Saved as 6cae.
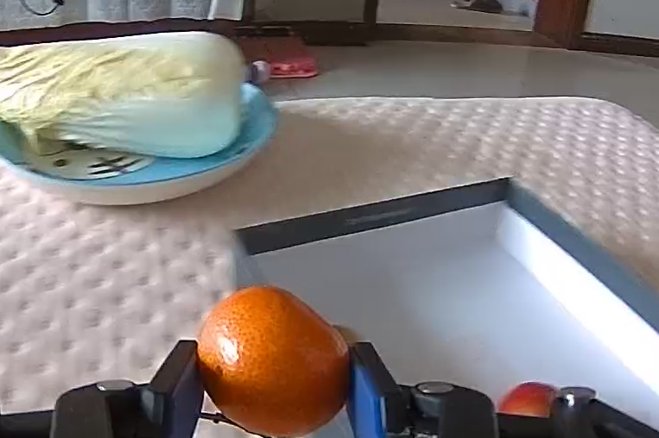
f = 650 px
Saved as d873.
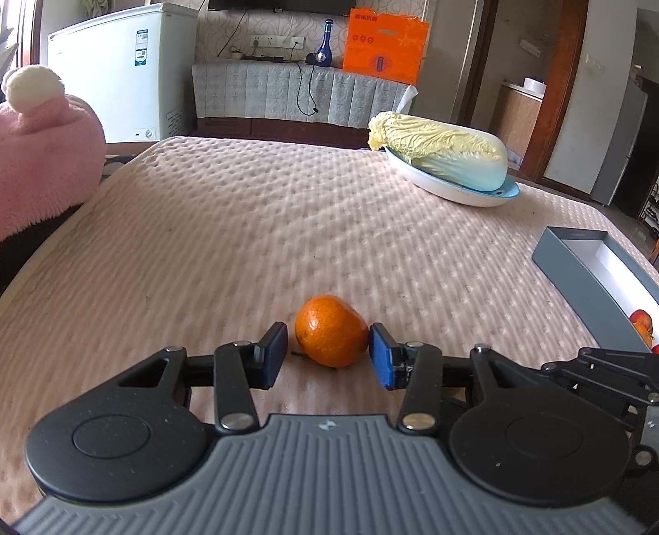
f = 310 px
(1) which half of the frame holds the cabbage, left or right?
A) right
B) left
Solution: A
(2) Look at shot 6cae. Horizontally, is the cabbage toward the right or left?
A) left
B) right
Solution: A
